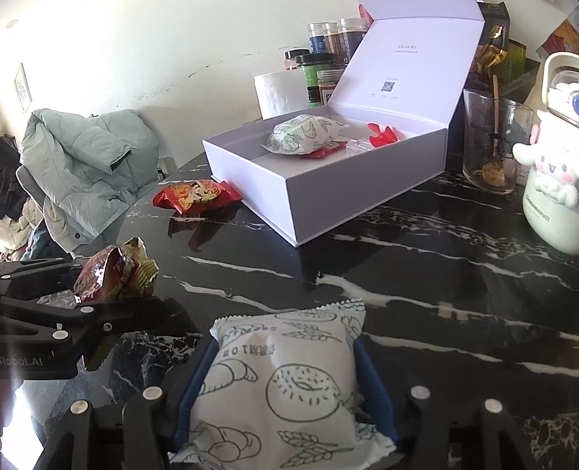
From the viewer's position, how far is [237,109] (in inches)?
28.40

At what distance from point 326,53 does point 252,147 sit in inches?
11.09

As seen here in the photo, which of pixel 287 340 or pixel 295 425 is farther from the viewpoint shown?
pixel 287 340

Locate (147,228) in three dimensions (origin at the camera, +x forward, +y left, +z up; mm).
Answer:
(290, 171, 12)

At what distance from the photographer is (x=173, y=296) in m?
0.190

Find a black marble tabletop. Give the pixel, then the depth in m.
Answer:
(439, 264), 0.173 m

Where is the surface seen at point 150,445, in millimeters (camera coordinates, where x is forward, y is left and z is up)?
(44, 35, -51)

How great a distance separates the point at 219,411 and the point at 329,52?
2.023 ft

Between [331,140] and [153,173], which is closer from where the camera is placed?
[331,140]

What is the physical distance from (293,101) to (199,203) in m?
0.253

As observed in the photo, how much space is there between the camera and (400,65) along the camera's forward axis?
1.026 feet

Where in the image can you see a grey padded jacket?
[83, 166]

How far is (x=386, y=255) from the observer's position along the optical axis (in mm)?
190

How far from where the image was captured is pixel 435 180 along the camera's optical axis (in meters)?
0.273

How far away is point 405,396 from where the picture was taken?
6.6 cm

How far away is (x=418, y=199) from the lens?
245mm

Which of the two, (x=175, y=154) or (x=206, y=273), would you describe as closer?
(x=206, y=273)

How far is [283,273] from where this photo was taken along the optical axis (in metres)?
0.192

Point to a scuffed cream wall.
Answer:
(135, 35)

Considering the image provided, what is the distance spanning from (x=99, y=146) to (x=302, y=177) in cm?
80.7
